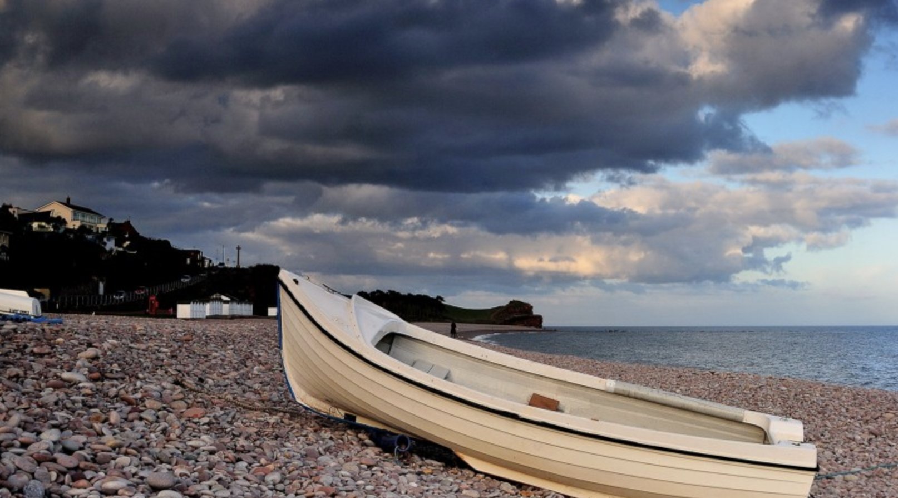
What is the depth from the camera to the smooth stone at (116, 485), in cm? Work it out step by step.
Opposite edges: (100, 486), (128, 486)
Physical size parallel to the image plane ≈ 26.0 cm
Apparent size = 128 − 100 = 28 px
Focal length ≈ 730 px
Distance = focal length × physical size ÷ apparent size = 730 × 26.0 ÷ 28 = 677.9 cm
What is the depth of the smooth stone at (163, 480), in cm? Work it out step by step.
Opposite edges: (145, 481), (176, 481)
Physical size parallel to the image plane ≈ 30.4 cm
Apparent size = 176 − 145 = 31 px
Distance = focal length × physical size ÷ apparent size = 730 × 30.4 ÷ 31 = 715.9 cm
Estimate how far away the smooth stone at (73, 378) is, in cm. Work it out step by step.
Opposite edges: (60, 376), (86, 378)
Physical size parallel to the image plane ≈ 37.0 cm
Apparent size = √((86 − 60)² + (378 − 376)²) = 26 px
Distance = focal length × physical size ÷ apparent size = 730 × 37.0 ÷ 26 = 1038.8 cm
